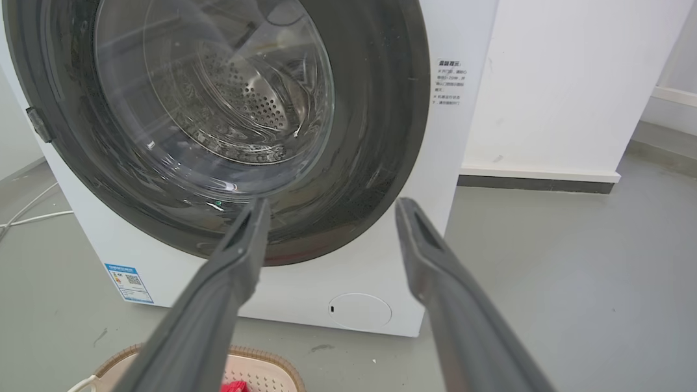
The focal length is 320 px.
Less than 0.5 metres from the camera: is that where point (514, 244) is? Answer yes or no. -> No.
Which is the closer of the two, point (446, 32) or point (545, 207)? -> Point (446, 32).
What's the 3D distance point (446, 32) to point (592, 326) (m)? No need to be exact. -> 0.68 metres.
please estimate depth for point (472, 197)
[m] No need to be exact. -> 1.07 metres.
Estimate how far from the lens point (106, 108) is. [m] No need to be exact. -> 0.40 metres.
